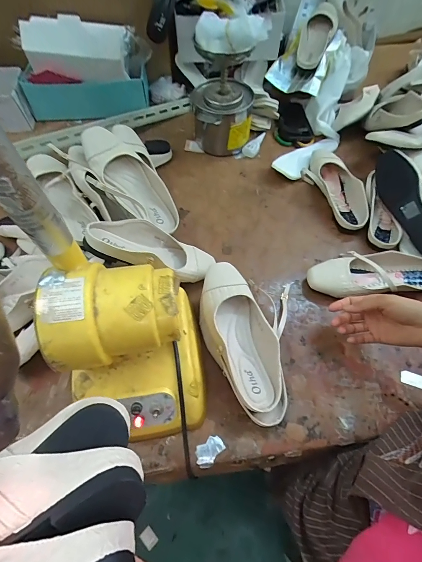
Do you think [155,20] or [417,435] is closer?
[417,435]

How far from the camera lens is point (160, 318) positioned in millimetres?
336

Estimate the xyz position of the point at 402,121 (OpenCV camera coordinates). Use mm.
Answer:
(406, -340, 632)

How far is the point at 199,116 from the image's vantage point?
65.4 centimetres

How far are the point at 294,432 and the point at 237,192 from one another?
0.490 m

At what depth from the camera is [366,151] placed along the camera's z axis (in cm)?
73.6

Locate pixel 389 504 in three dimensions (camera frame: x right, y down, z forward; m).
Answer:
(0.138, 0.173, 0.230)

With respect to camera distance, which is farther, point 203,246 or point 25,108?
point 25,108

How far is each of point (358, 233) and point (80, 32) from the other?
2.479 ft

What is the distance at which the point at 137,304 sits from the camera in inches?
12.79

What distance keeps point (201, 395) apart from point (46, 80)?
80.9 cm

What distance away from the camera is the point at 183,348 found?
1.369 ft

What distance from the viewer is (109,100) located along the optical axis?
0.766 metres

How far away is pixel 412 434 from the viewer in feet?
1.133

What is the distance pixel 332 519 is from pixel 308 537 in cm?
6.9

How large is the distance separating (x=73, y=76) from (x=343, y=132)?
670 millimetres

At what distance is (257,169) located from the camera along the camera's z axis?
2.338ft

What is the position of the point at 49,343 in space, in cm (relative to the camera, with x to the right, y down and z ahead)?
(-16.9, 6.5, 31.1)

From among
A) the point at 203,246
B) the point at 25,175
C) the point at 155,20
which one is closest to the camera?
the point at 25,175

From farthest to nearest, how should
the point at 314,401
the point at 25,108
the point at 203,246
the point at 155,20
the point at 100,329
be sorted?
the point at 25,108
the point at 155,20
the point at 203,246
the point at 314,401
the point at 100,329

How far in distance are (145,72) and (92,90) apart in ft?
0.566

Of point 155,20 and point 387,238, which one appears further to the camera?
point 155,20

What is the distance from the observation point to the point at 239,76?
823 millimetres
